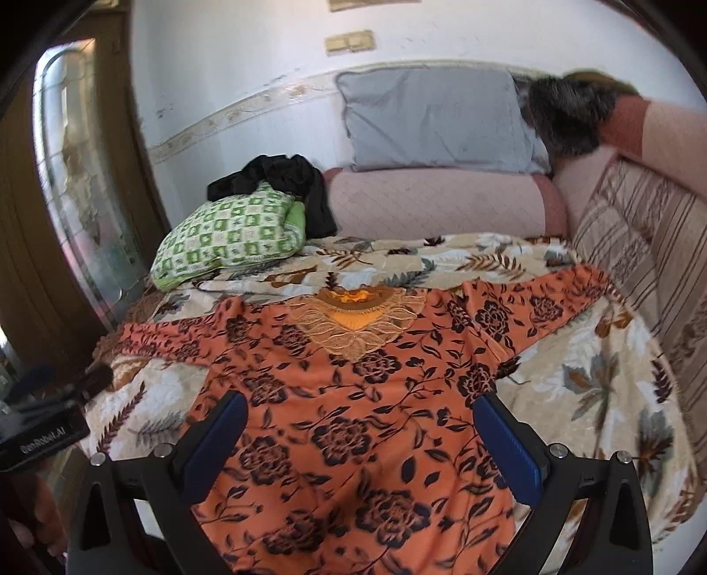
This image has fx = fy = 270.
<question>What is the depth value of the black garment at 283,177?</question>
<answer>29.1 inches</answer>
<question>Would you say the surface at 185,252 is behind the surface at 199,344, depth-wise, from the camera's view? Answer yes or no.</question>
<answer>yes</answer>
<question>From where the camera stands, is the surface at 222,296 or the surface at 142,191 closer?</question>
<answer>the surface at 222,296</answer>
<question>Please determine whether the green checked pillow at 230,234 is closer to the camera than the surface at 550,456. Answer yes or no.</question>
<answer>no</answer>
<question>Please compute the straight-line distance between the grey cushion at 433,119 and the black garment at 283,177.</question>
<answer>19.5 inches</answer>
